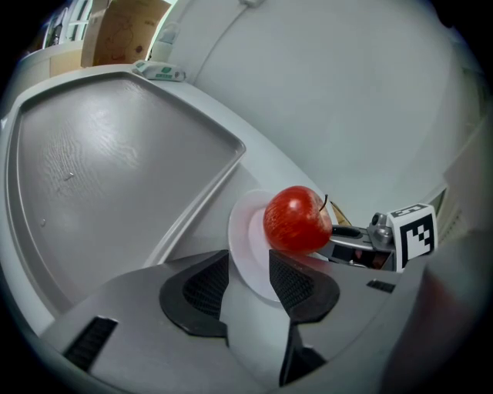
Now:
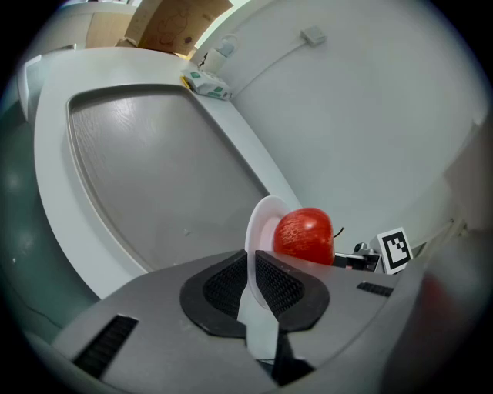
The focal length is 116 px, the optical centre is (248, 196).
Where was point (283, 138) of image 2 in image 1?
[257, 101]
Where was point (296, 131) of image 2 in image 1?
[268, 89]
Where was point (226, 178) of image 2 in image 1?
[159, 124]
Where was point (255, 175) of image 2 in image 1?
[207, 118]
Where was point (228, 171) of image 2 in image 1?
[165, 118]
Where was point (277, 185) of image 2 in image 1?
[259, 145]
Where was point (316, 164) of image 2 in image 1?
[303, 119]
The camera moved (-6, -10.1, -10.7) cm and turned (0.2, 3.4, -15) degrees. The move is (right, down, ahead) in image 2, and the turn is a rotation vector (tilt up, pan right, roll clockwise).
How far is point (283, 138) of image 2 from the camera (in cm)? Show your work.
Same point in image 1: (257, 101)
Lens distortion: too large to triangulate
Depth ≈ 54.3 cm
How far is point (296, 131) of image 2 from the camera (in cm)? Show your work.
Same point in image 1: (268, 89)
Lens distortion: too large to triangulate
Depth ≈ 50.2 cm
